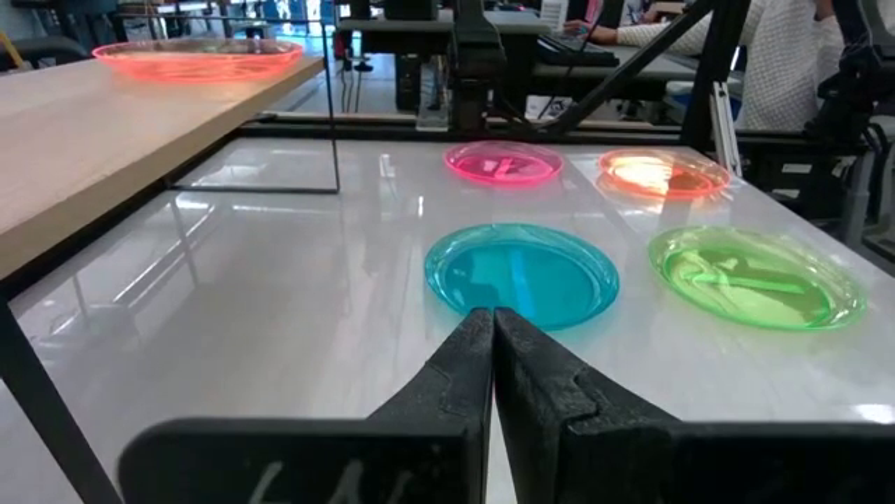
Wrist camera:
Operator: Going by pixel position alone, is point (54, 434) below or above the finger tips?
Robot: Below
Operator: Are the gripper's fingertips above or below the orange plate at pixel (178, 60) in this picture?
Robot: Below
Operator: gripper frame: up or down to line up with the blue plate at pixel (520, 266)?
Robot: Down
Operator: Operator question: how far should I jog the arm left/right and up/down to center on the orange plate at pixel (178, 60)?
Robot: 0.225 m left, 0.079 m up
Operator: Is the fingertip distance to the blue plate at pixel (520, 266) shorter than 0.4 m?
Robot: Yes
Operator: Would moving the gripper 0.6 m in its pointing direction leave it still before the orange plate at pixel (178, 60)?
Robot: No
